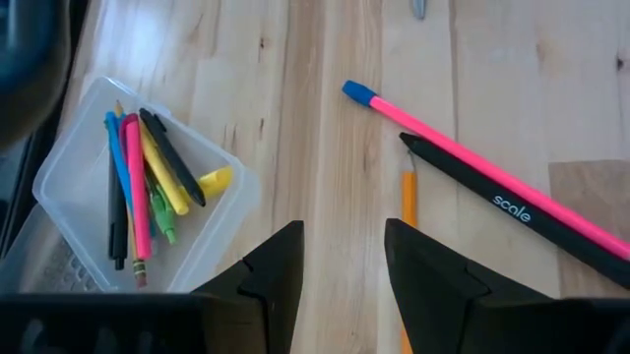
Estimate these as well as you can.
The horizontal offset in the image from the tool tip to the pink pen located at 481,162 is 8 cm to the right.
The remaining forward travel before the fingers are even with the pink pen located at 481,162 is 7 cm.
